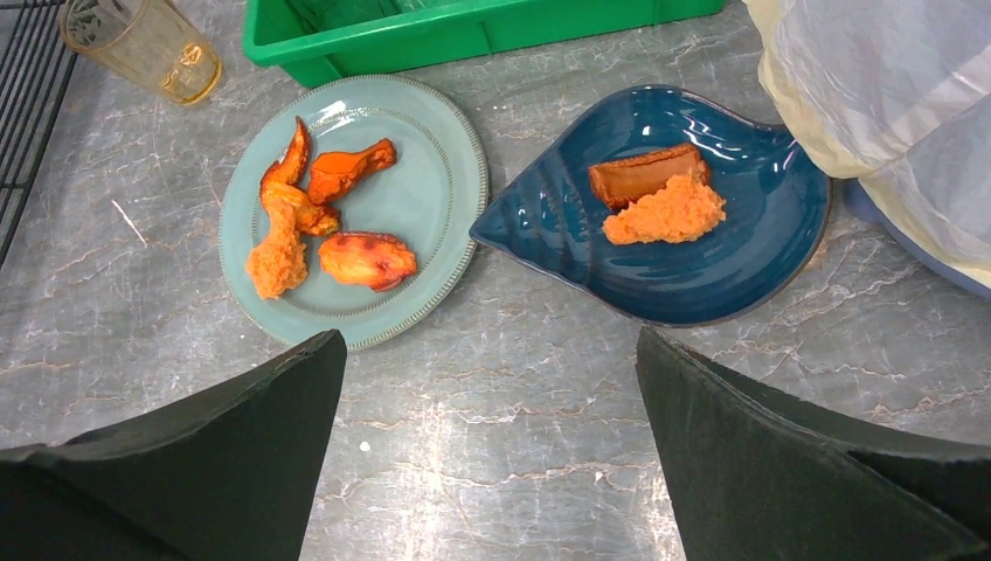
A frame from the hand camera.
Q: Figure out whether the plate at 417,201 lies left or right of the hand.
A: left
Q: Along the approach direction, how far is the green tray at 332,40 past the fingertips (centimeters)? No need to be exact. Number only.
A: 29
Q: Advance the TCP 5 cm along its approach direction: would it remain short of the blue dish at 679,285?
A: yes
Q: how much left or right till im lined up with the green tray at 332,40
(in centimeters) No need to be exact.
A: left by 11
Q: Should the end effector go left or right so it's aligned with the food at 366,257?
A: left
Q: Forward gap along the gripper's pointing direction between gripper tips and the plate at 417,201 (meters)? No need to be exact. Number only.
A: 0.20
